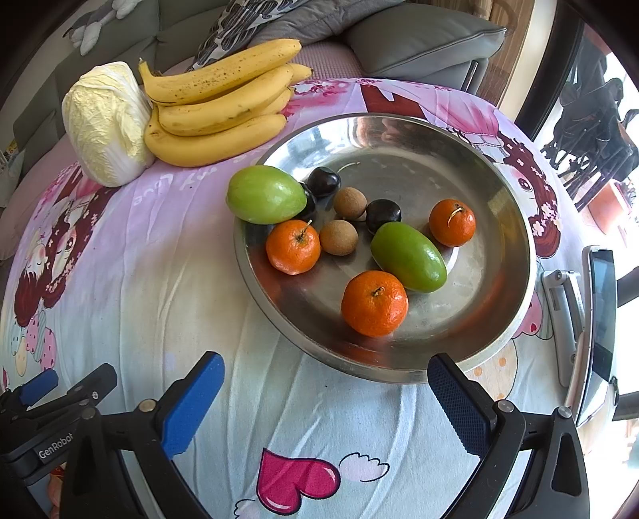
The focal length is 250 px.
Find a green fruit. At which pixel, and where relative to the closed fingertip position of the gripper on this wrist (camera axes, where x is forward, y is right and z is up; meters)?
(408, 256), offset (0.016, 0.051, 0.052)

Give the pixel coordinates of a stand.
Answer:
(564,333)

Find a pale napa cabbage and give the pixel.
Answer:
(106, 124)

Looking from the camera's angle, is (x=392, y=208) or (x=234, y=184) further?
(x=392, y=208)

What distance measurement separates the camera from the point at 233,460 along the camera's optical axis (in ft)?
0.398

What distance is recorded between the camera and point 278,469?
12.0 centimetres

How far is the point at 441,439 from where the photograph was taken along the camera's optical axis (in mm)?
123

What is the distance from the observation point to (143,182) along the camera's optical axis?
22.2 centimetres

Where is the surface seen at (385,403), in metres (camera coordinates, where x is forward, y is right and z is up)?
(0.137, 0.038, -0.076)

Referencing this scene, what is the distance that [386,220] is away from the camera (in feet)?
0.545

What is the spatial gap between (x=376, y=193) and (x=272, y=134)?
13.8 centimetres

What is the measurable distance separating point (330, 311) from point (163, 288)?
0.139m

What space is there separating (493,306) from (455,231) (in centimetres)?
6.3

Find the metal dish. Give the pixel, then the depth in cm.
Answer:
(399, 132), 20.4 cm

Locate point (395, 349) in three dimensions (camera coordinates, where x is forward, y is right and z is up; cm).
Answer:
(14.6, 4.5, -4.3)

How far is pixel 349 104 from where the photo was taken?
0.856ft

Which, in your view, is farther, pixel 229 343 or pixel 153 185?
pixel 153 185

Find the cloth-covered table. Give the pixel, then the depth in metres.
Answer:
(160,304), 0.167 metres

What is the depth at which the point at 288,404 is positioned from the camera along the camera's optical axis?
0.455ft

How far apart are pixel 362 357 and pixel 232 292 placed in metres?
0.102

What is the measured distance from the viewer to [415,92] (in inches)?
11.12

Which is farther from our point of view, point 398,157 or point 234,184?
point 398,157
